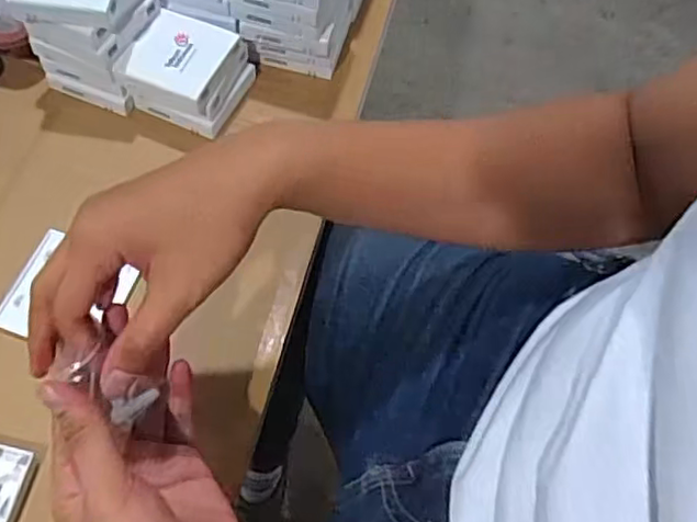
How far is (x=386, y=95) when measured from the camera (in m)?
1.663

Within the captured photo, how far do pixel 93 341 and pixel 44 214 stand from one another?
0.904 ft

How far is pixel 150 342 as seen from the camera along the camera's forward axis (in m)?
0.341

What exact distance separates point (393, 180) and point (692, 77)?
0.191 meters

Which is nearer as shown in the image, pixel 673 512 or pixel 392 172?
pixel 673 512

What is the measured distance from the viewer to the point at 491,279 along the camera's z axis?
49.0 cm

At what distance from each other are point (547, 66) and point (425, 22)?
1.215 feet

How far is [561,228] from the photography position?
1.376 ft

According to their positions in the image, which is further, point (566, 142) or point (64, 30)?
point (64, 30)

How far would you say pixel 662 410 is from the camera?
28.4 centimetres

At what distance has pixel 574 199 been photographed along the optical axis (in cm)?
41.2

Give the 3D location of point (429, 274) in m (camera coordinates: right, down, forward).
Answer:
(0.059, 0.005, 0.524)

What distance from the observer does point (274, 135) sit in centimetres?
34.4

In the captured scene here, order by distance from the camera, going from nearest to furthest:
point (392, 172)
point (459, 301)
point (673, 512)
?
point (673, 512) → point (392, 172) → point (459, 301)

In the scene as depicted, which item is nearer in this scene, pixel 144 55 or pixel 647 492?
pixel 647 492

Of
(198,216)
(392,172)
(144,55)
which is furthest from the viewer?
(144,55)

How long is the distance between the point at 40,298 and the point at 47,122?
0.961ft

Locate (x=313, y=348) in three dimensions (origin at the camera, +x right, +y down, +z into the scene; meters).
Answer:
(-0.032, 0.068, 0.594)

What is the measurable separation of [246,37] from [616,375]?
445mm

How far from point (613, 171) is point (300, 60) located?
328 mm

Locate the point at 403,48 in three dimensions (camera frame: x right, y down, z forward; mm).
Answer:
(143, -569, 1743)

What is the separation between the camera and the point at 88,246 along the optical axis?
0.325 meters

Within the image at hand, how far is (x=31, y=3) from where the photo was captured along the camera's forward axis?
19.52 inches
